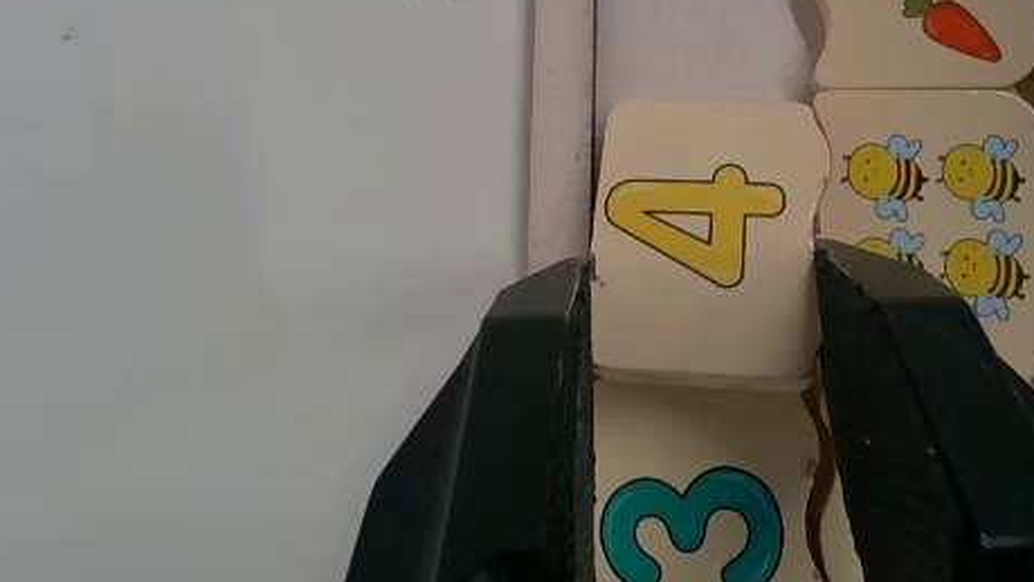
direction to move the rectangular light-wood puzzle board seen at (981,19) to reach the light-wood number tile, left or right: left
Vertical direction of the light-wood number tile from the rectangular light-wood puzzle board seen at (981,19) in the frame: down
